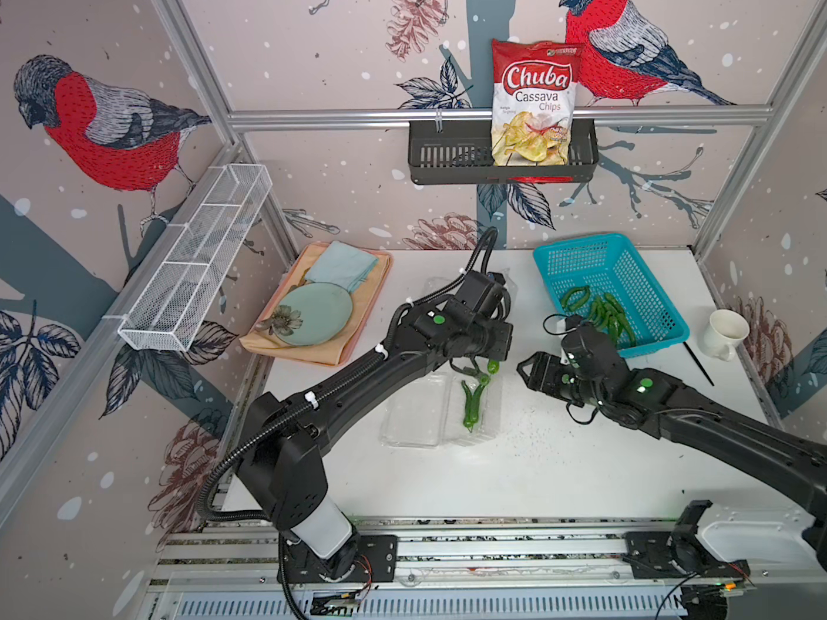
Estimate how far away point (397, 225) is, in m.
1.206
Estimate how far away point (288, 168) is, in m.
1.065
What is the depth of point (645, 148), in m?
1.032
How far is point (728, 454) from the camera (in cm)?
49.3
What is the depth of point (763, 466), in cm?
46.2
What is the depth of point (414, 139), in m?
0.946
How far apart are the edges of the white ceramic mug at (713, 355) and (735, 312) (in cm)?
11.1
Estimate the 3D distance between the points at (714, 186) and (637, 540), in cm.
85.9
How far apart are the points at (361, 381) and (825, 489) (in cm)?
48.8
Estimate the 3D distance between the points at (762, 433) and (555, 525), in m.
0.461
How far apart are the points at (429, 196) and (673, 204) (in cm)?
66.1
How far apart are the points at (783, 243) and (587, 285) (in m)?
0.438
